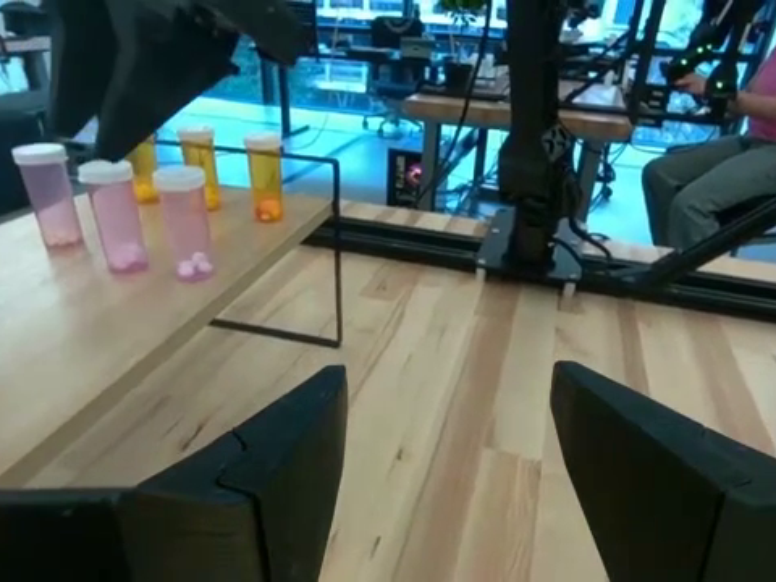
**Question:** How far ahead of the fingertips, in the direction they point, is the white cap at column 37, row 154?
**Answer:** 8.6in from the fingertips.

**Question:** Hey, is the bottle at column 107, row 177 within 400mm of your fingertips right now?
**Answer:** Yes

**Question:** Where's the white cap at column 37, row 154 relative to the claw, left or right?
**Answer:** Easy: left.

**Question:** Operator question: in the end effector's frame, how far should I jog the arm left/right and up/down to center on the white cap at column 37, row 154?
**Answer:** Go 8.8in left and 1.2in up.

